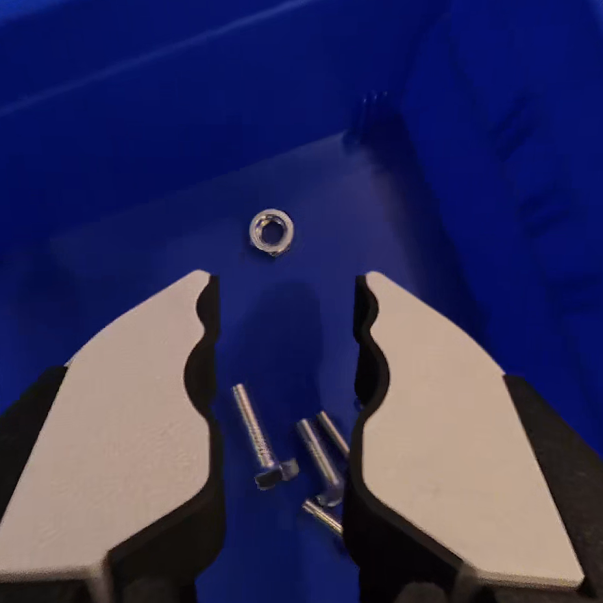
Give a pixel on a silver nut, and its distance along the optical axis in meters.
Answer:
(272,230), 0.199 meters

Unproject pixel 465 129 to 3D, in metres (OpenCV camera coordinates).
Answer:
(0.050, -0.052, 0.162)

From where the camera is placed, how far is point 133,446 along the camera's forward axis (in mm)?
77

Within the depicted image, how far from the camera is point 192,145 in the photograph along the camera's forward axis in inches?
6.80

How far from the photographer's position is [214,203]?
20.0 cm

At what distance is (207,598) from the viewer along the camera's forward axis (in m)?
0.19

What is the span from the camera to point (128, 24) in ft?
0.38

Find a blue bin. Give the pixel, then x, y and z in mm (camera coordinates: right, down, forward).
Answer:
[140, 66], at (-40, -58, 131)

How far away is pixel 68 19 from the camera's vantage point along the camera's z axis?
110 millimetres

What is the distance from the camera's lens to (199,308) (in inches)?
4.40

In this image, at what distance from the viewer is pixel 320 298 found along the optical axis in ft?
0.65
